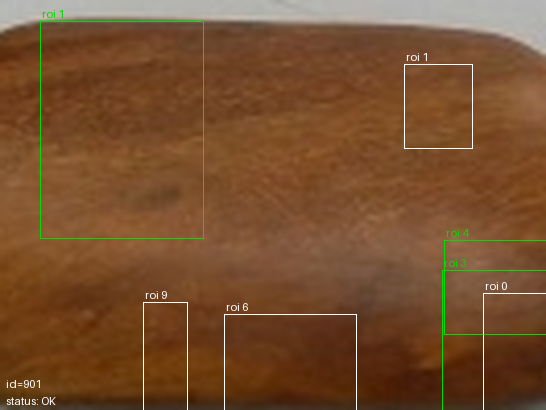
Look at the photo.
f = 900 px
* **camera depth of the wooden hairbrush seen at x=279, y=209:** 15.9 centimetres
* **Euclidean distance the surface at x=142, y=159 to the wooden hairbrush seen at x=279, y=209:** 2.6 centimetres
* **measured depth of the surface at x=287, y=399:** 15.1 centimetres
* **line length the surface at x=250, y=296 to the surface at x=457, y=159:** 4.6 centimetres
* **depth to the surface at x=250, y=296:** 15.3 centimetres
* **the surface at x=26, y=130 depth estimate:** 16.8 centimetres
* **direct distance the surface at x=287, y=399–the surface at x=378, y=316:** 2.1 centimetres
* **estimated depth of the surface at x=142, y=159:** 16.4 centimetres
